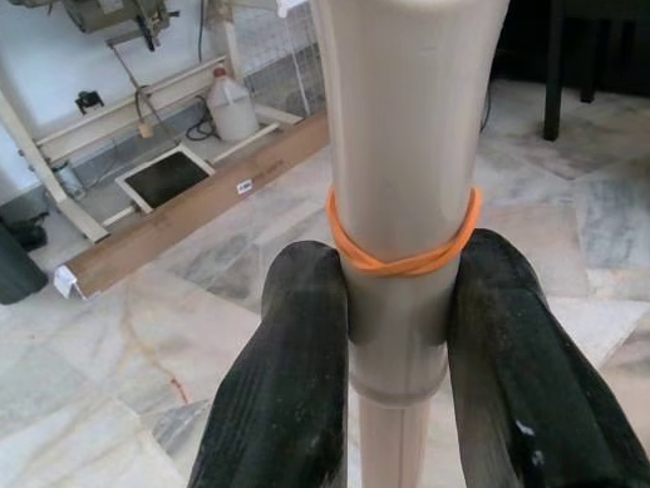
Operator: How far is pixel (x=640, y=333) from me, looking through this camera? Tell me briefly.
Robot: The depth of pixel (x=640, y=333) is 0.90 m.
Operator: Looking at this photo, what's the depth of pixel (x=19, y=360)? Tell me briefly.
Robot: The camera is separated from pixel (x=19, y=360) by 1.23 m.
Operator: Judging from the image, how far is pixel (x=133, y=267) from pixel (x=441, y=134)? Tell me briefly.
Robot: The estimated distance from pixel (x=441, y=134) to pixel (x=133, y=267) is 1.41 m.
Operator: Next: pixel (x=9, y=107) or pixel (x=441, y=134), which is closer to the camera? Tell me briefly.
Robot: Between pixel (x=9, y=107) and pixel (x=441, y=134), the one that comes first in depth is pixel (x=441, y=134).
